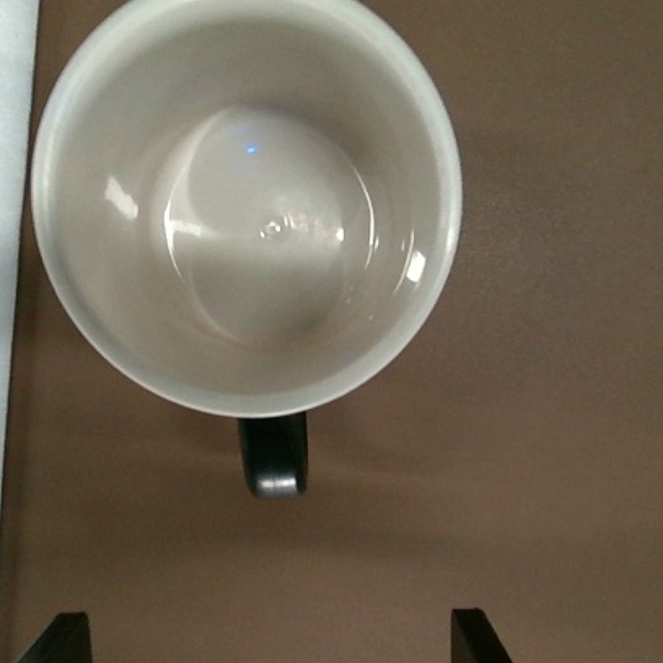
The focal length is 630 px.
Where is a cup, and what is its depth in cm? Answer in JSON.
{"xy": [246, 176], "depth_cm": 18.2}
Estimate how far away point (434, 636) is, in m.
0.244
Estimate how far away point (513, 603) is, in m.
0.241
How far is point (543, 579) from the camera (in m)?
0.240
